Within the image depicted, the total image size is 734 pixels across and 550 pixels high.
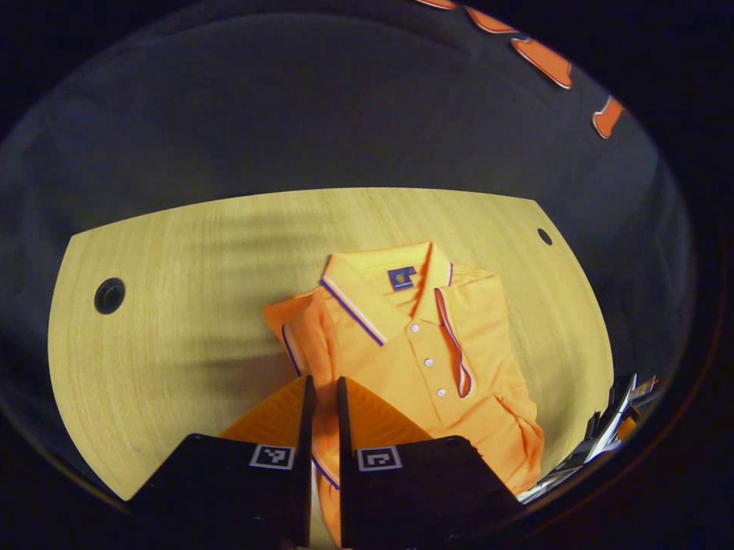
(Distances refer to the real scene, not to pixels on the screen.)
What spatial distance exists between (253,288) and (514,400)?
1.240 ft

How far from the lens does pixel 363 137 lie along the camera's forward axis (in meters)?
0.278

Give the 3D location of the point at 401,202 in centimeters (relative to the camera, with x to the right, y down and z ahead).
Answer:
(6.0, -13.7, 38.8)

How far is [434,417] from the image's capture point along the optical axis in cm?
22.2

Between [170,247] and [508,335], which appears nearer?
[170,247]

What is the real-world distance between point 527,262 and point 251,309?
482 mm

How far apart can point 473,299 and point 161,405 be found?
0.405 m

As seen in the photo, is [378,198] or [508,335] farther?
[378,198]

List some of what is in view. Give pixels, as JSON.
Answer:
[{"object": "sleeve", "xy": [305, 344]}]

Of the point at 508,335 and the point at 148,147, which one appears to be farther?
the point at 508,335

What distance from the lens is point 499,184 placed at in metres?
0.465

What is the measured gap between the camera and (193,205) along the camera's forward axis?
280 mm

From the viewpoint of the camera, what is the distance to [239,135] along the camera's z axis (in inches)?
8.34

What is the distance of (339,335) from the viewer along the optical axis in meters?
0.243

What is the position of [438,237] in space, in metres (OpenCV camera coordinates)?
(0.113, -0.065, 0.368)

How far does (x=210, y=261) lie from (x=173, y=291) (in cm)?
6.3

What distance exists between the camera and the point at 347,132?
0.262 metres

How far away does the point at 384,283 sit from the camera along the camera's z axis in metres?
0.291
